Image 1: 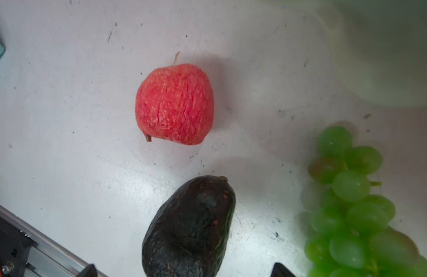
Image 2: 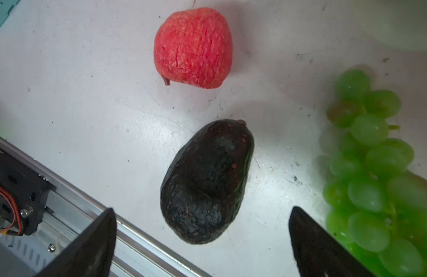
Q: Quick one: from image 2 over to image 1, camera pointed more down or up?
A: up
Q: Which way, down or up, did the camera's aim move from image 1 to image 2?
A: down
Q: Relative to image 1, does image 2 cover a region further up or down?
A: down
